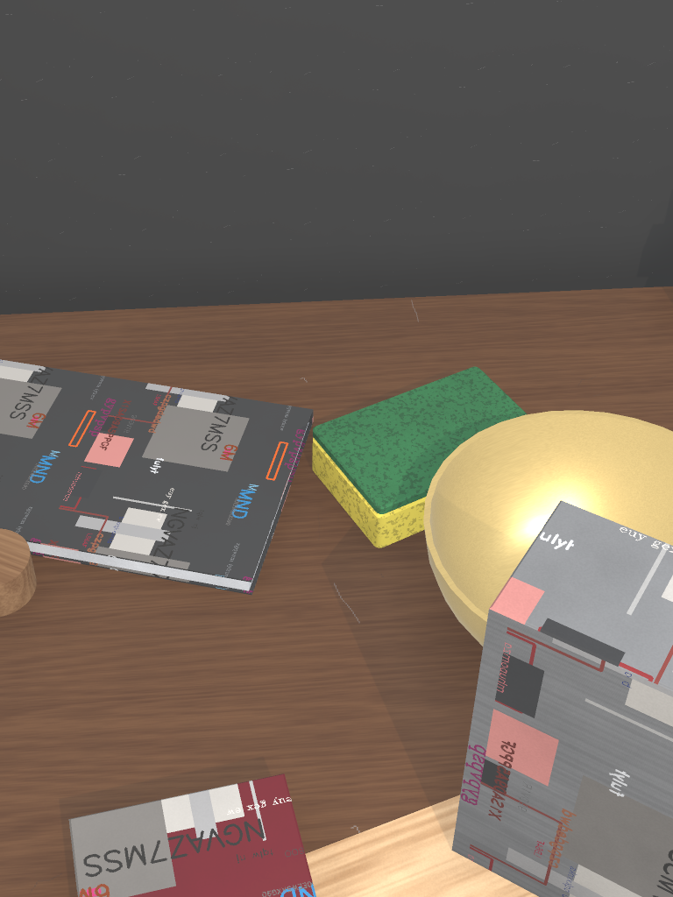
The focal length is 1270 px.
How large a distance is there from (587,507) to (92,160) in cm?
36.0

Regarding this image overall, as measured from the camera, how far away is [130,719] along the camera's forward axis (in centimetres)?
58.5

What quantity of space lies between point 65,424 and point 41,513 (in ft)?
0.230

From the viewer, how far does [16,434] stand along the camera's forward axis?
71.0cm

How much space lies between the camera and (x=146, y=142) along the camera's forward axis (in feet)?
2.498

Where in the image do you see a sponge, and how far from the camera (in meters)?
(403, 449), 0.674 meters

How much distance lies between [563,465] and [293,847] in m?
0.255

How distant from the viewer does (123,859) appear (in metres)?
0.502

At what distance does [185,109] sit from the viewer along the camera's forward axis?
0.749 meters

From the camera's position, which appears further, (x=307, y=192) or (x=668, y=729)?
(x=307, y=192)

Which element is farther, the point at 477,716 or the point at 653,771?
the point at 477,716

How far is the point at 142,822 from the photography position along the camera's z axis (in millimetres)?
514

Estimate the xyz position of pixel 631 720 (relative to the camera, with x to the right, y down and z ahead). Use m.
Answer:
(0.099, 0.091, 0.425)

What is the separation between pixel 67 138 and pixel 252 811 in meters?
0.427

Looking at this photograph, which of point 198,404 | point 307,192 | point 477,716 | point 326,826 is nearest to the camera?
point 477,716

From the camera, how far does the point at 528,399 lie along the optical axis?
29.76 inches

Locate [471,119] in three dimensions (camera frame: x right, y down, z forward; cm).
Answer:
(8.2, -20.0, 77.1)

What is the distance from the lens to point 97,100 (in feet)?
2.428
